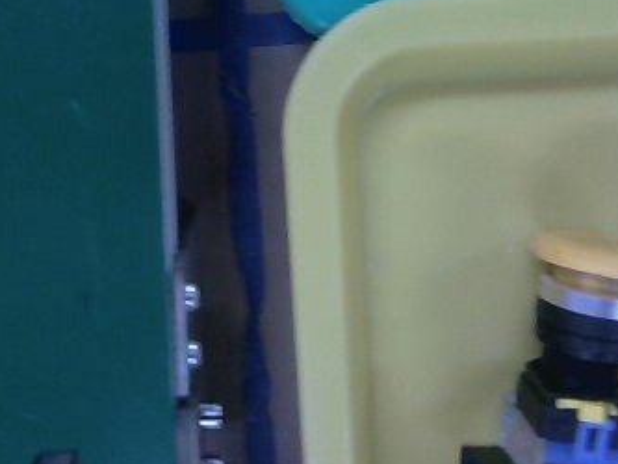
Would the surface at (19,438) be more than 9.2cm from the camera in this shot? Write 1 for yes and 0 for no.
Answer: 1
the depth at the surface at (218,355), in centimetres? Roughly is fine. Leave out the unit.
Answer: 28
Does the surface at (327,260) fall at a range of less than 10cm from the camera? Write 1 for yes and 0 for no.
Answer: 0
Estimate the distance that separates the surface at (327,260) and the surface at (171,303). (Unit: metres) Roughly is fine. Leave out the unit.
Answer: 0.06
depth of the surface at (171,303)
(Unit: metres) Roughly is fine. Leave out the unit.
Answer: 0.20
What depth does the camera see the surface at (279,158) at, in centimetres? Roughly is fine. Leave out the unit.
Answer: 27
